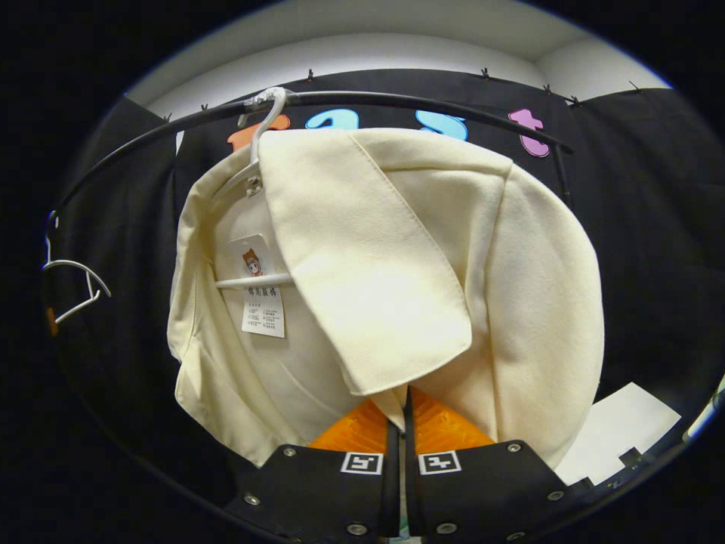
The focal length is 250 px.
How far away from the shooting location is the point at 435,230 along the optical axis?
0.365ft

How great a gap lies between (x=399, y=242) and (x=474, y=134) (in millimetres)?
953

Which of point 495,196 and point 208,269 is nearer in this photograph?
point 495,196

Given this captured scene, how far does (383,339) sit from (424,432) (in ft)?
0.182

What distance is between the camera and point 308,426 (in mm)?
205

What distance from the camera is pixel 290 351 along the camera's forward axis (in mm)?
184

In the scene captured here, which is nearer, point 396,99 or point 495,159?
point 495,159

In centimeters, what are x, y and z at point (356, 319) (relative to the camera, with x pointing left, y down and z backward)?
(0.3, 2.0, -8.9)

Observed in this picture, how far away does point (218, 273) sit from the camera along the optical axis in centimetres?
21.7

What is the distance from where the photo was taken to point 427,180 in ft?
0.334

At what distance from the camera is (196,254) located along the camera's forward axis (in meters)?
0.195

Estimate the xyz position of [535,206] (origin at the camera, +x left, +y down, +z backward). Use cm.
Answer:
(-7.4, -3.4, -8.3)

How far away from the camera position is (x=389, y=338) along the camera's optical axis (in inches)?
3.41

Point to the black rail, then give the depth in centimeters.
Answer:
[395, 98], 19.1 centimeters

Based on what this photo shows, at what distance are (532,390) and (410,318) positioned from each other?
0.078 metres

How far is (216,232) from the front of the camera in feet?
0.650

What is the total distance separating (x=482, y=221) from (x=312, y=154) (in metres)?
0.088

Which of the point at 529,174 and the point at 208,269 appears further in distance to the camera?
the point at 208,269
